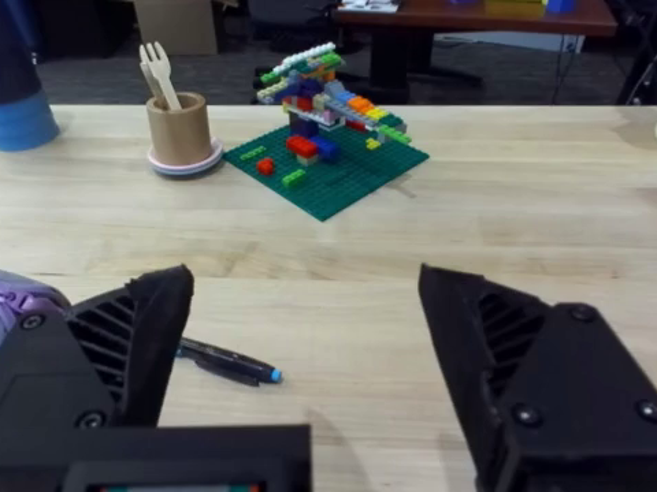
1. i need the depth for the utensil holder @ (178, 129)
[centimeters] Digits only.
48.0
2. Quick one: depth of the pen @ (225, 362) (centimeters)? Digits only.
33.1
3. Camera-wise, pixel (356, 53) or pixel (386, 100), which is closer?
pixel (386, 100)
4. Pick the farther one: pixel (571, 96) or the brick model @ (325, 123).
pixel (571, 96)
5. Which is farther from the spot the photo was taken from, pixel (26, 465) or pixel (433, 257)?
pixel (433, 257)
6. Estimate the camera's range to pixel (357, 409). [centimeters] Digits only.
31.7
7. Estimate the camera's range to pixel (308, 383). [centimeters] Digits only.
33.0
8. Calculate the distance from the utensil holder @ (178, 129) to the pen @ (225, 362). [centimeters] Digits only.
25.5
